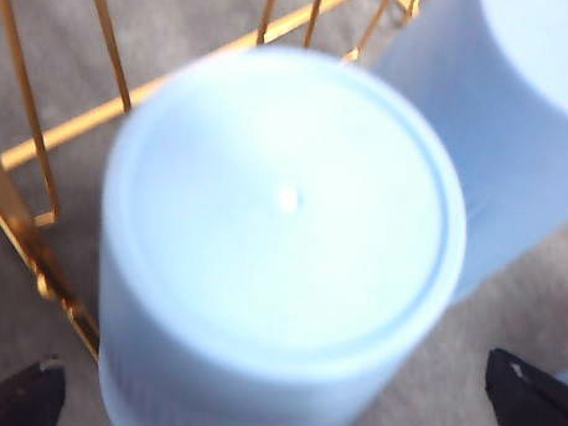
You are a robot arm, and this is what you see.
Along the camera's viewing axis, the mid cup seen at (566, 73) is 108 mm out.
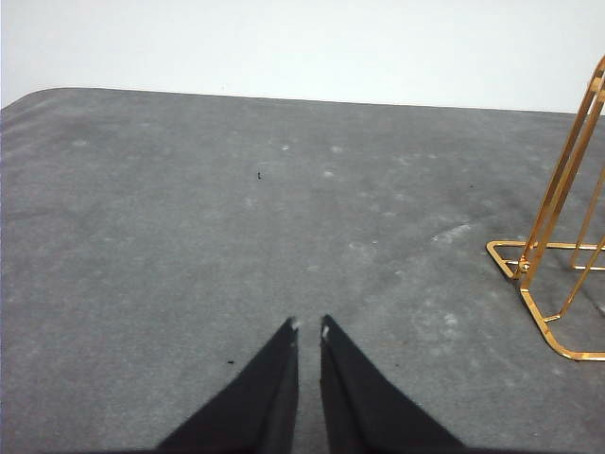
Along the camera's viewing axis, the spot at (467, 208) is 434 mm out.
